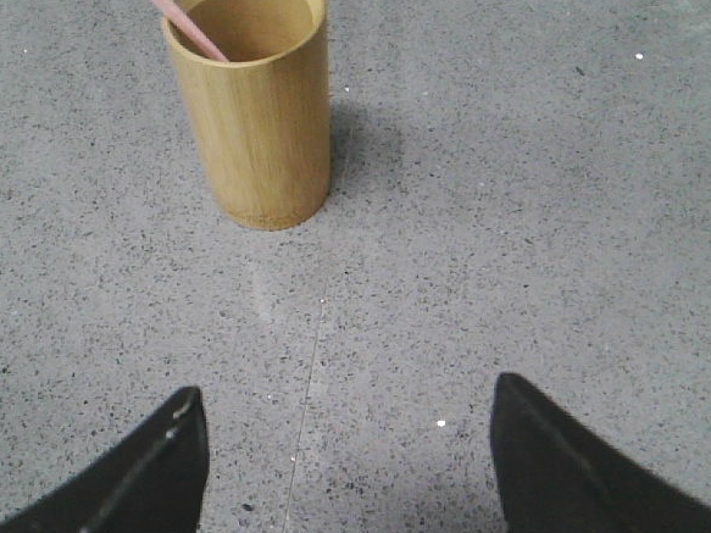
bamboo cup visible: Yes
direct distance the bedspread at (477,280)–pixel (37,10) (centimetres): Bedspread not visible
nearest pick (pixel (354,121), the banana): No banana visible
